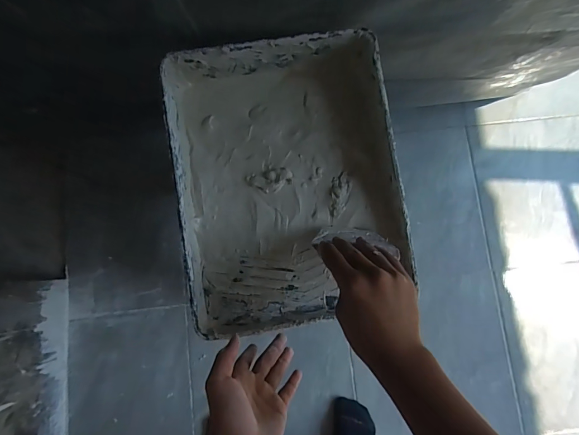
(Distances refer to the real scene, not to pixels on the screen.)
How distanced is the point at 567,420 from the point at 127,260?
1.148 metres

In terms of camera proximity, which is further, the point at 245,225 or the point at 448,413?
the point at 245,225

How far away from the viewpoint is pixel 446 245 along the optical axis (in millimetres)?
935

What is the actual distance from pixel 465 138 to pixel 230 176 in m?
0.764

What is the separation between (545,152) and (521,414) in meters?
0.663

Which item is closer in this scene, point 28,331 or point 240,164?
point 240,164

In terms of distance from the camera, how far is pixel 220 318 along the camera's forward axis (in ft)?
1.502

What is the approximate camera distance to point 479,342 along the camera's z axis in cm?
89.9

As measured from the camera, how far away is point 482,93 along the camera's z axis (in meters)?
0.968

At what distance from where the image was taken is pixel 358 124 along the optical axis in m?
0.507

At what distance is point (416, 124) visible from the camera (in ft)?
3.219

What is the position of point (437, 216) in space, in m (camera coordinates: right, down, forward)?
(0.384, -0.002, 0.948)

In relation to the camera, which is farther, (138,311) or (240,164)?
(138,311)

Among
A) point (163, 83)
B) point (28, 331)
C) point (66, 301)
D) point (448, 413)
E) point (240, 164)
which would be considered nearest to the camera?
point (448, 413)

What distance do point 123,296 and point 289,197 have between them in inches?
25.64

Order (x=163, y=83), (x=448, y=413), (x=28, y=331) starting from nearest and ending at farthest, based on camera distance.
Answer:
(x=448, y=413), (x=163, y=83), (x=28, y=331)

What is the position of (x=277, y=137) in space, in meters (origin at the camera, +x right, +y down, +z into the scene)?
(-0.016, -0.109, 0.498)

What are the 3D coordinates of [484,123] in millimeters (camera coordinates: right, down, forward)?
(529, -254, 993)

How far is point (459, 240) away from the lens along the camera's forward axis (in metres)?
0.935

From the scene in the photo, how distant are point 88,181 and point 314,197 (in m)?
0.697

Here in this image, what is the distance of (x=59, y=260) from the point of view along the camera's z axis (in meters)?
0.928

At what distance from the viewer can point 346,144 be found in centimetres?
50.2

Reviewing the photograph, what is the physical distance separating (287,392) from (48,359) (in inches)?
27.81
